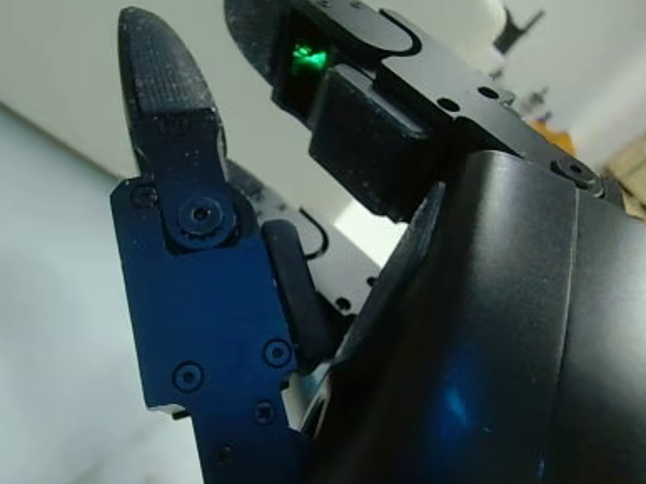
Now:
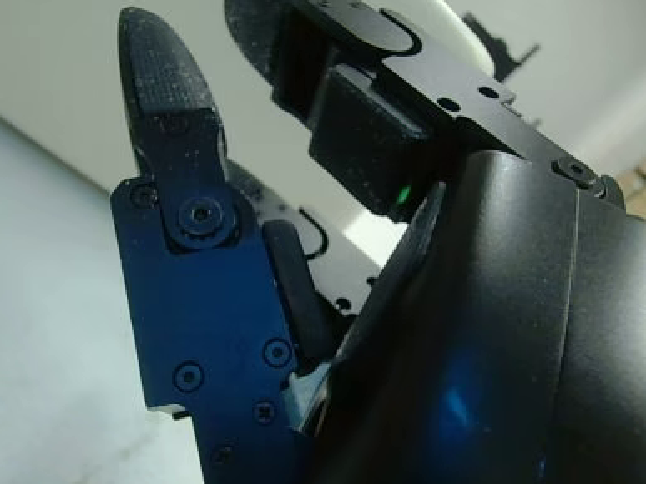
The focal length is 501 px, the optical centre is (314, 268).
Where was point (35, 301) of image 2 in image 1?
[39, 285]
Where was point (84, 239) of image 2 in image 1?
[86, 221]
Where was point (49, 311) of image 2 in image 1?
[53, 295]
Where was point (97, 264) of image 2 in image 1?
[101, 246]
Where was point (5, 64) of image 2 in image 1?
out of view
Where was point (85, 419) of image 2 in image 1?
[97, 404]
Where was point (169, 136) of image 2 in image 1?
on the gripper
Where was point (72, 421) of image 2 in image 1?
[83, 406]
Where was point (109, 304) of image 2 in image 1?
[115, 286]
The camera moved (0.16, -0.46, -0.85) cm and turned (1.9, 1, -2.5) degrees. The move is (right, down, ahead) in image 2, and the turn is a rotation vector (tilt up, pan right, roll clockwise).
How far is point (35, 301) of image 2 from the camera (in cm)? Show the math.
Same point in image 1: (39, 285)
Lens distortion: small
Corrected for the turn = (39, 285) rotated by (-1.9, -1, 2.5) degrees = (26, 290)
Disparity in y = 290 - 301 = -11 px
Pixels from centre = 290 - 268 = 22 px
Depth = (focal length * move down - pixels from centre * move ahead) / disparity = (501 * (-0.46) - 22 * (-0.85)) / (-11) = (-230.46 - (-18.7)) / (-11) = -211.76 / (-11) = 19.3 cm
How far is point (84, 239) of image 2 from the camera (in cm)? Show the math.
Same point in image 1: (86, 221)
Lens distortion: small
Corrected for the turn = (86, 221) rotated by (-1.9, -1, 2.5) degrees = (78, 227)
Disparity in y = 227 - 239 = -12 px
Pixels from centre = 227 - 268 = -41 px
Depth = (focal length * move down - pixels from centre * move ahead) / disparity = (501 * (-0.46) - (-41) * (-0.85)) / (-12) = (-230.46 - 34.85) / (-12) = -265.31 / (-12) = 22.1 cm
